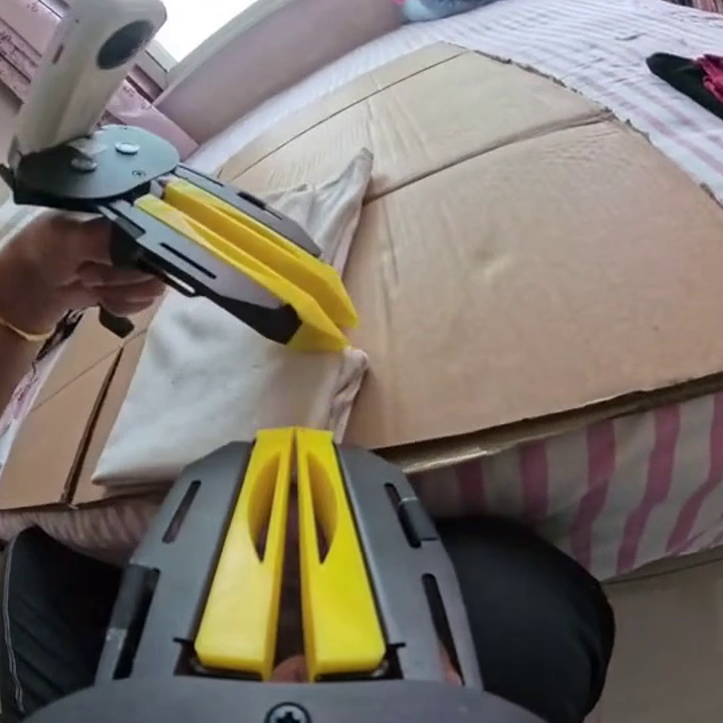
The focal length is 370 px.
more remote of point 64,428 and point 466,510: point 64,428
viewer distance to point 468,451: 350 mm
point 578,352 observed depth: 344 mm
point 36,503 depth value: 726 mm
